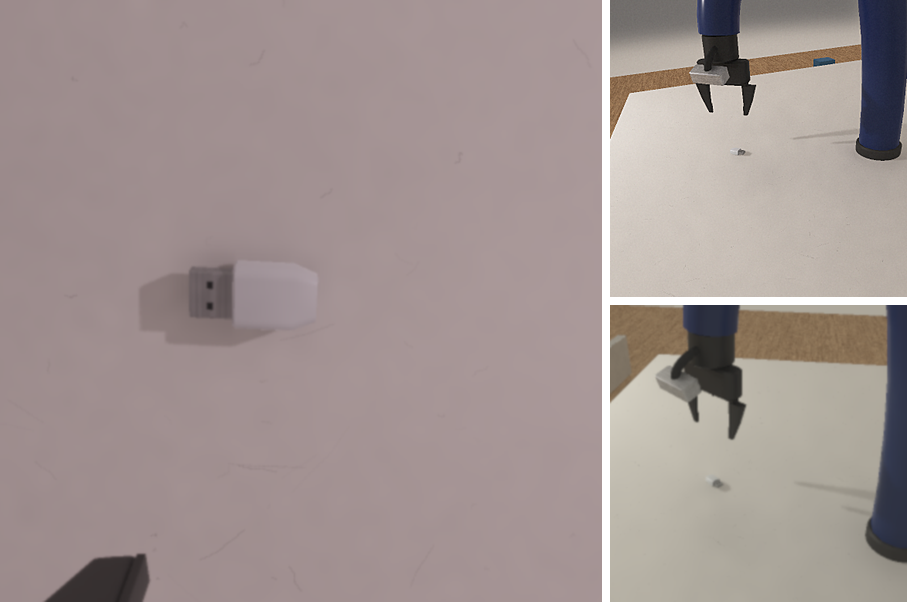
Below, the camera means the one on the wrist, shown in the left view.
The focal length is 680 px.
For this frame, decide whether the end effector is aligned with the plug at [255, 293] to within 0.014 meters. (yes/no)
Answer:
no
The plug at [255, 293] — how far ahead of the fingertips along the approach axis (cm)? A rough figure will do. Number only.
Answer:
7
